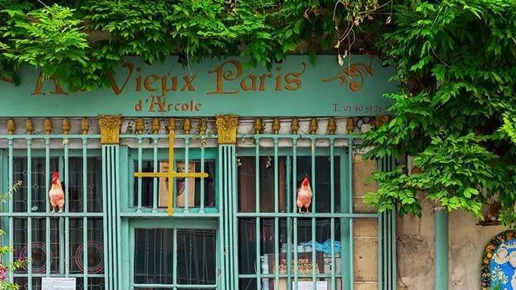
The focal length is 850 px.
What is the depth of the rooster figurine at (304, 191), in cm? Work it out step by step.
Edge pixels: (306, 175), (302, 211)
Physical size ~ 36.9 cm
Apparent size = sqrt((306 - 302)**2 + (211 - 175)**2) = 36 px
Depth = focal length * physical size / apparent size = 850 * 36.9 / 36 = 871.2 cm
